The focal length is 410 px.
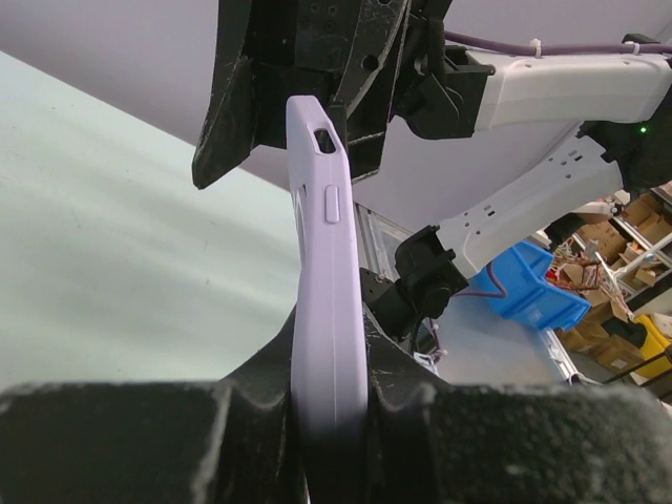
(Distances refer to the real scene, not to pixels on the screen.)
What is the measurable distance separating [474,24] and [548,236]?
105.3 centimetres

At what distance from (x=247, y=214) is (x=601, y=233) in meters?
4.467

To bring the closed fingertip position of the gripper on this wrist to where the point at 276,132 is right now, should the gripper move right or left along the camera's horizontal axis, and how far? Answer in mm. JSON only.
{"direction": "left", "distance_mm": 38}

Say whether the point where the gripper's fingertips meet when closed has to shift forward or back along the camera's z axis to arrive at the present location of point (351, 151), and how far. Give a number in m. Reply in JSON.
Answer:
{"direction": "forward", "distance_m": 0.085}

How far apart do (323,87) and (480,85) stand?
0.495 ft

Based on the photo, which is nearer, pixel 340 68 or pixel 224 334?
pixel 340 68

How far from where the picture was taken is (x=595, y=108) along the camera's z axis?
0.367 meters

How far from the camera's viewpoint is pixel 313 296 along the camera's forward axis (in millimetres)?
80

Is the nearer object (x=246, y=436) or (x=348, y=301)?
(x=246, y=436)

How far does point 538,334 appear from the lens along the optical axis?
2.992 ft

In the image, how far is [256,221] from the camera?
591 millimetres

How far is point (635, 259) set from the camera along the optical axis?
389.2 cm

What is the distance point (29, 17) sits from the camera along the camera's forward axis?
1.860 ft

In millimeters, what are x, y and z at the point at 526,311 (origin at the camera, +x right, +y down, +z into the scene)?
(392, 118, 857)

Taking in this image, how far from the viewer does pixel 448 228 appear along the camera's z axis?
0.496 meters

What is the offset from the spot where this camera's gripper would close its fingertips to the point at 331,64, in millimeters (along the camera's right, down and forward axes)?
(-3, -127, 84)

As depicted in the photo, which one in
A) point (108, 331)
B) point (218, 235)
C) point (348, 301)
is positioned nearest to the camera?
point (348, 301)

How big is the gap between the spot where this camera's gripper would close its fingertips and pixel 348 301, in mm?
71

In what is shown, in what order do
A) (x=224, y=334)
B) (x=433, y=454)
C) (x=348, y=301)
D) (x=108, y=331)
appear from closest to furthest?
(x=433, y=454)
(x=348, y=301)
(x=108, y=331)
(x=224, y=334)

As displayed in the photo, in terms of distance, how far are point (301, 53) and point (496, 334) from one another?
0.696 m

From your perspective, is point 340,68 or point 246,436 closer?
point 246,436

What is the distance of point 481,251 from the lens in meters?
0.472

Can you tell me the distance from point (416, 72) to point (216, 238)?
315 millimetres

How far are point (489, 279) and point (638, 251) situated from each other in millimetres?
4015

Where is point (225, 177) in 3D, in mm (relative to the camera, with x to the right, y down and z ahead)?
(-174, -118, 623)

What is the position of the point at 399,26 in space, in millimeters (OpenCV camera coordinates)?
(32, -121, 216)

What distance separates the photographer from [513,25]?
630 mm
